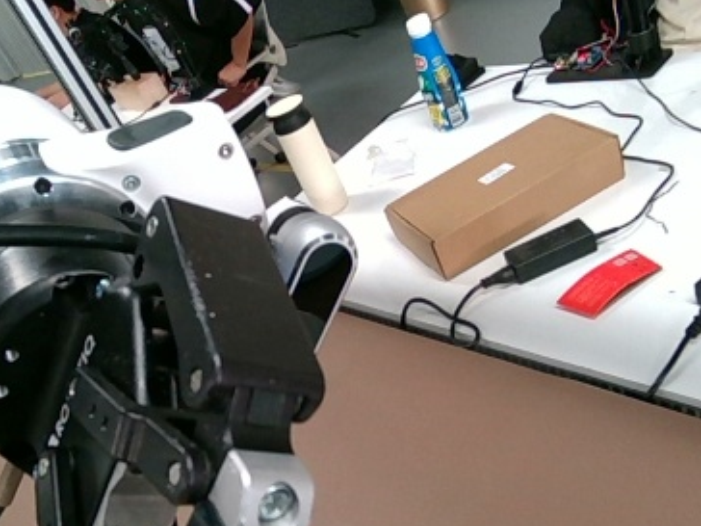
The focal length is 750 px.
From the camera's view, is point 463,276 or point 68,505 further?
point 463,276

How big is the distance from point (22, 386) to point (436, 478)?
636mm

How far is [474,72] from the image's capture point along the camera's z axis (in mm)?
1626

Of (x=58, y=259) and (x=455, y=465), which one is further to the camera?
(x=455, y=465)

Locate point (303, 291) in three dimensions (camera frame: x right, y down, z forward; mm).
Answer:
(-17, 10, 259)

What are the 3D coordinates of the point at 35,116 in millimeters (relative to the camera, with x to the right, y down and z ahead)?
(-115, -54, 269)

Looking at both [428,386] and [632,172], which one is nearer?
[428,386]

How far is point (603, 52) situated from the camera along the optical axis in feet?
4.74

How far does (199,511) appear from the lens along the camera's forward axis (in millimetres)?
141

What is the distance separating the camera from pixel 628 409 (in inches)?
30.09

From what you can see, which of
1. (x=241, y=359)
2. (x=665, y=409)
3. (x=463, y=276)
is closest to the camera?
(x=241, y=359)

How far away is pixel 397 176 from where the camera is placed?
1.40 metres

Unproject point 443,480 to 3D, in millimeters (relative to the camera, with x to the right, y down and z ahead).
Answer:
(98, 229, 777)

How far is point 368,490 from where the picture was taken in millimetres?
805

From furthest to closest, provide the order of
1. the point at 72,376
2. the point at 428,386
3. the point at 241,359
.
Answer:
the point at 428,386 > the point at 72,376 > the point at 241,359

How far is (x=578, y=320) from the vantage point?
908 mm

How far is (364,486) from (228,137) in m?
0.62

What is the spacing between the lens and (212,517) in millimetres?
139

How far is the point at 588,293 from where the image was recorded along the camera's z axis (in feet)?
3.07

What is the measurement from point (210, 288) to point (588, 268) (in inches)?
34.92

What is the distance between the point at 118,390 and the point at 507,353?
792 mm

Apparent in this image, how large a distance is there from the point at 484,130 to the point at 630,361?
0.69 meters

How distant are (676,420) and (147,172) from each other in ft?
2.09
